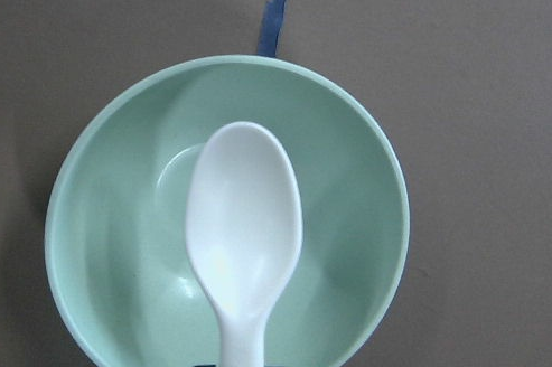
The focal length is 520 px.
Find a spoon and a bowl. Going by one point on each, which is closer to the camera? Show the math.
Spoon: pixel (243, 227), depth ≈ 16.4 cm
Bowl: pixel (115, 240), depth ≈ 22.0 cm
Depths: 16.4 < 22.0
Answer: spoon
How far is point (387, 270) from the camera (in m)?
0.20
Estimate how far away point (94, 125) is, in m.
0.18
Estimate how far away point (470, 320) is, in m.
0.27
